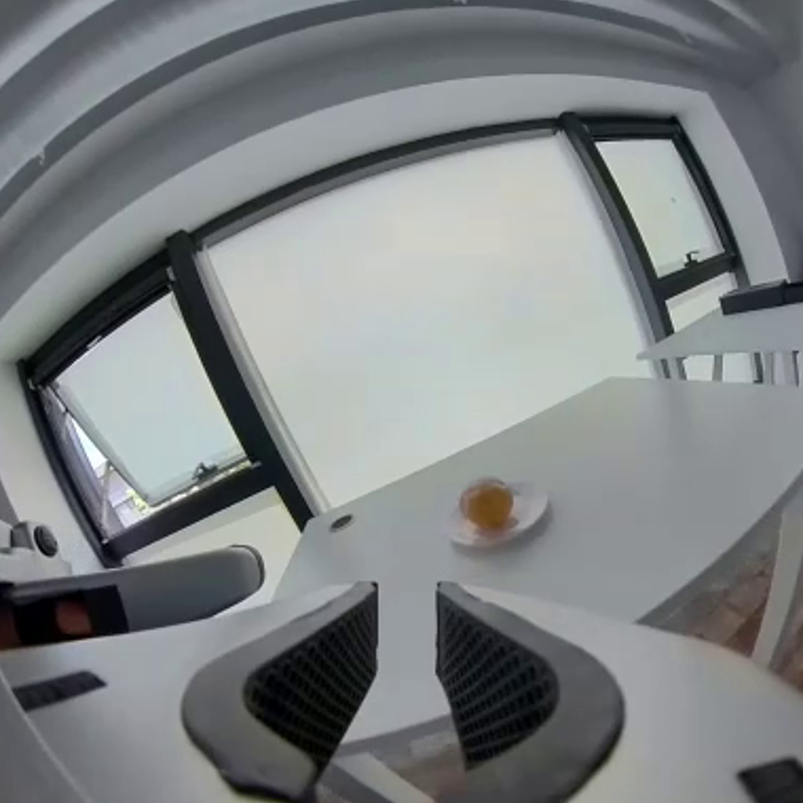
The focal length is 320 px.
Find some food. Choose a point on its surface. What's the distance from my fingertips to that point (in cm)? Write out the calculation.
Where the fingertips would meet: at (383, 569), depth ≈ 10.7 cm
Food: at (487, 503), depth ≈ 38.7 cm
Ahead = object depth - fingertip depth = 38.7 - 10.7 = 28.0 cm
Right of the fingertips ≈ 11.3 cm
Down from the fingertips ≈ 5.3 cm
Distance = √(ahead² + right² + down²) = √(28.0² + 11.3² + 5.3²) = 30.7 cm
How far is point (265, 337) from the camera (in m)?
1.041
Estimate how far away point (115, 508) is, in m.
1.148
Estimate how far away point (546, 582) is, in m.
0.283
